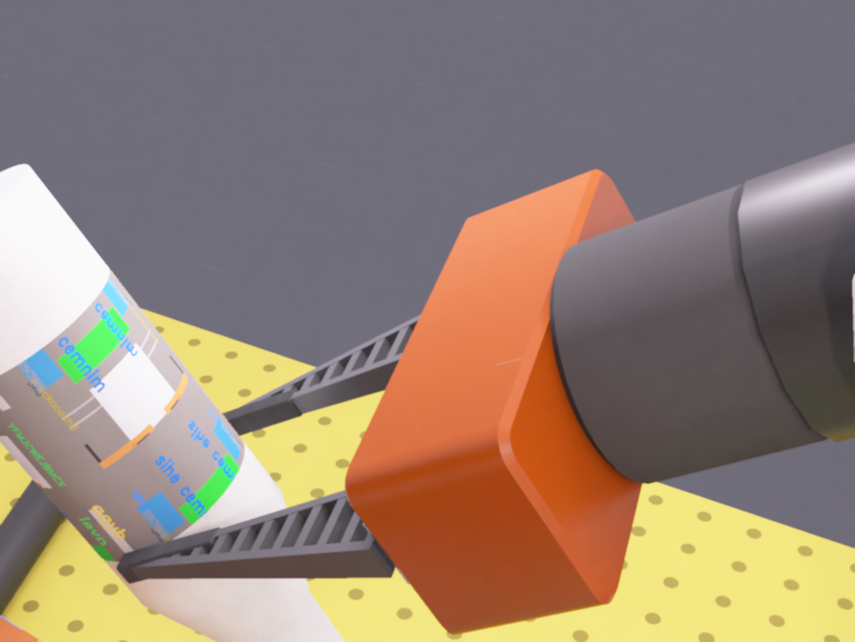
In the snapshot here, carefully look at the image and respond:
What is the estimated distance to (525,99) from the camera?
2538mm

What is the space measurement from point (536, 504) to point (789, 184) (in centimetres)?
9.8

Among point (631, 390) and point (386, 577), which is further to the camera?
point (386, 577)

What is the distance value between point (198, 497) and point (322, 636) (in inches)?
3.18

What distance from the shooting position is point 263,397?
48.6 centimetres

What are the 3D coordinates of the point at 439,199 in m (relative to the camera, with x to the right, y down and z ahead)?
(0.019, -0.194, 2.242)

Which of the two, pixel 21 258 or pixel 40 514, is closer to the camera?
pixel 21 258

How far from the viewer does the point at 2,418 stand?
423 millimetres

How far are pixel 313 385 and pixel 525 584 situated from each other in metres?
0.147

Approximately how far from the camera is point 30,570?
68.9cm

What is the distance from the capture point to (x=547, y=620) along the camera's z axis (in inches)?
26.94

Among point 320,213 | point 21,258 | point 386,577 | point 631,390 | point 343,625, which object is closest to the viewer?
point 631,390

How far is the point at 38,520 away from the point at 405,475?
40.8 centimetres

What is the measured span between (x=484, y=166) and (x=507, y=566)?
2013 millimetres

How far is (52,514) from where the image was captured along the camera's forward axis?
2.315ft

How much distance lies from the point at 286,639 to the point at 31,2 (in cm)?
259.7

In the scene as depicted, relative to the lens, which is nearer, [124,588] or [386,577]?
[386,577]

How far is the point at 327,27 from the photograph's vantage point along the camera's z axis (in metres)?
2.778

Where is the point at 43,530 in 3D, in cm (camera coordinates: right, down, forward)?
(-19.1, 10.4, 69.7)

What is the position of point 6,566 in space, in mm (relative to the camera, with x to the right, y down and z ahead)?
(-201, 117, 671)

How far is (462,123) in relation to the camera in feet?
8.059

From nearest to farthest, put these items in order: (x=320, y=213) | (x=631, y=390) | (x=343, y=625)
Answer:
1. (x=631, y=390)
2. (x=343, y=625)
3. (x=320, y=213)

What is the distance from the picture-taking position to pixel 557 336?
35.6 cm
